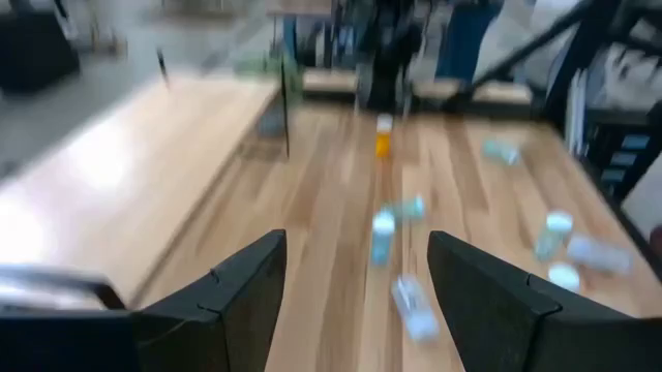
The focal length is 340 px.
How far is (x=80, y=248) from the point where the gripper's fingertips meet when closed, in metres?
0.257

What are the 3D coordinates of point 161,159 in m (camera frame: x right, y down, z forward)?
(-0.181, -0.031, 0.353)

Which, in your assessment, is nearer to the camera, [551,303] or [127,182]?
[551,303]

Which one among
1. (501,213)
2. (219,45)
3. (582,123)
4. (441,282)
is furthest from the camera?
(219,45)

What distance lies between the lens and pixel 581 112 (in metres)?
0.638

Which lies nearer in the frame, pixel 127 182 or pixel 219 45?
pixel 127 182

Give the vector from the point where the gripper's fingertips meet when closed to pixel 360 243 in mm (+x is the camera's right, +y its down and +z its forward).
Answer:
(27, 55, 348)

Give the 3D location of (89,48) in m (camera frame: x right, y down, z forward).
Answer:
(-2.598, -1.502, 3.532)

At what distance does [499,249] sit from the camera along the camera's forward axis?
451 millimetres

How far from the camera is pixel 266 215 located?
1.629ft

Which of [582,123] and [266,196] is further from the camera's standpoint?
[582,123]

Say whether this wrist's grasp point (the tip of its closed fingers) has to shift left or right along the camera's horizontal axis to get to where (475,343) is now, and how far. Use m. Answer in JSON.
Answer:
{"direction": "right", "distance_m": 0.024}

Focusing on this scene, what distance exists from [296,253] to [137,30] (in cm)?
471.8

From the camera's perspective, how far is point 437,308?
0.384m

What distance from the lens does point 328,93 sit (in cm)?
78.5

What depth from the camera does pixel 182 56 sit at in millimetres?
3383

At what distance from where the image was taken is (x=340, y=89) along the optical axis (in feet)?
2.626

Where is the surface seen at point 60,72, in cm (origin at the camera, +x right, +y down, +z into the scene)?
(-232.5, -99.0, 282.5)

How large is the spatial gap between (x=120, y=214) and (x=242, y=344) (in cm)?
27.9

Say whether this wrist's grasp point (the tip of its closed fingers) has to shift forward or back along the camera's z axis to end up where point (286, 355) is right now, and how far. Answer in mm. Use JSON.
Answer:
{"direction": "forward", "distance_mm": 232}

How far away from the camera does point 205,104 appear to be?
45.1 centimetres

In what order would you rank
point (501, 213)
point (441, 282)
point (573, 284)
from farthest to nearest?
point (501, 213), point (573, 284), point (441, 282)

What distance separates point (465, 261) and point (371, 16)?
58.5 cm

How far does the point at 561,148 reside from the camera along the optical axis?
645mm

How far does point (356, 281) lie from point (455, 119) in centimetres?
47.7

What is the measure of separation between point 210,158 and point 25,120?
291.8 cm

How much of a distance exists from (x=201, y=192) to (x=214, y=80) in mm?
270
